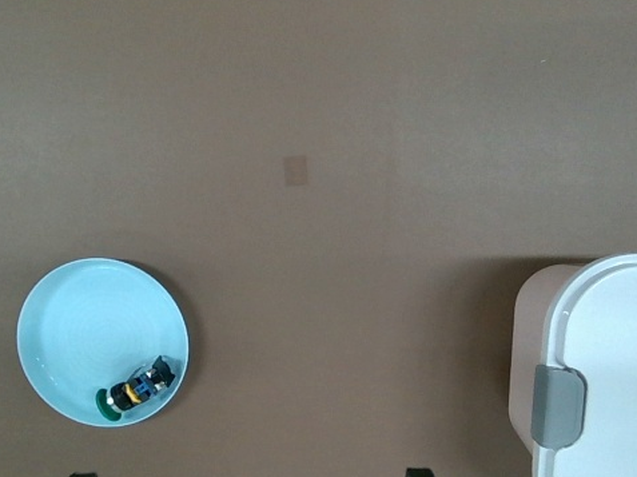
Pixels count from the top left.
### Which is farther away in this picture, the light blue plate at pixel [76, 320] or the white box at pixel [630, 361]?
the light blue plate

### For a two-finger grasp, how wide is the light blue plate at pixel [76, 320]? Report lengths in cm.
18.6 cm

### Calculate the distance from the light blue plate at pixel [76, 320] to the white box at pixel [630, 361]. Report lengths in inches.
20.5 in

